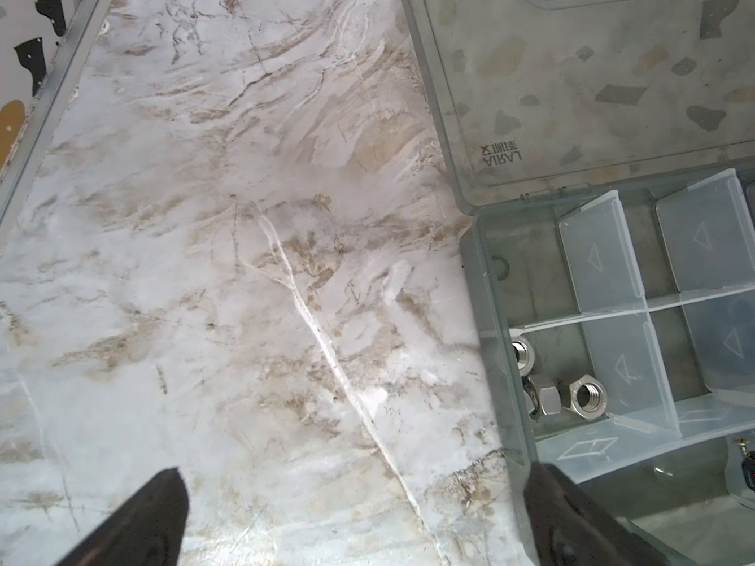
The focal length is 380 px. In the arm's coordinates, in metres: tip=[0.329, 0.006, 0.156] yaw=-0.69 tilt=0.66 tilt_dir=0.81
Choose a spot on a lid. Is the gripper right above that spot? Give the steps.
Lid: pixel (646, 66)
Going straight down, the gripper lands at: (342, 409)
Error right in the image ≈ 0.231 m
Error up in the image ≈ 0.231 m
Image right, in the arm's axes = (cos(yaw), sin(yaw)) = (cos(-0.69), sin(-0.69)) = (0.771, -0.637)
Image up, in the arm's axes = (-sin(yaw), cos(yaw)) = (0.637, 0.771)
Move = error right · image right + error up · image up = 0.231 · (0.771, -0.637) + 0.231 · (0.637, 0.771) = (0.325, 0.031) m
Target = tip + move = (0.329, 0.006) + (0.325, 0.031) = (0.654, 0.037) m
Length of the move = √(0.325² + 0.031²) = 0.326 m
Lined up (within 0.02 m)? 0.326 ≥ 0.02, so no
